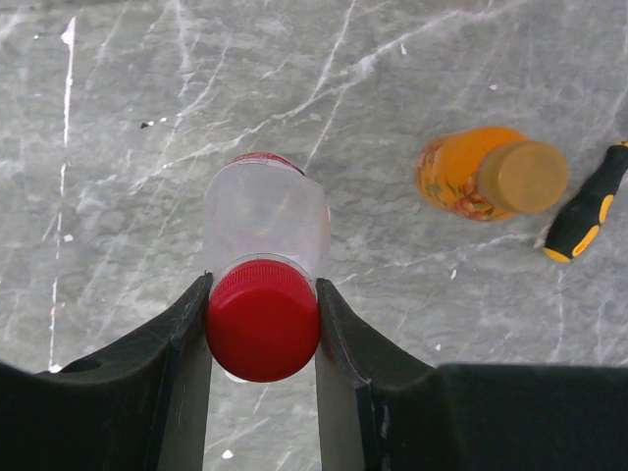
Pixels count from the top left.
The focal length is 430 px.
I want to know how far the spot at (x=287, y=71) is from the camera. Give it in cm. Its depth is about 33.3 cm.
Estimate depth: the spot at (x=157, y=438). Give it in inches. 2.8 in, roughly.
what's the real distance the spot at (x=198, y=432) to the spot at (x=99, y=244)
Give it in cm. Estimated: 28.8 cm.
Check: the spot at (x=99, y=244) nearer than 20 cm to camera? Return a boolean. false
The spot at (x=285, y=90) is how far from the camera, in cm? It's about 33.5 cm away.
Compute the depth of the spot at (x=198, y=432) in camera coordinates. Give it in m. It's roughly 0.110 m from the lens.
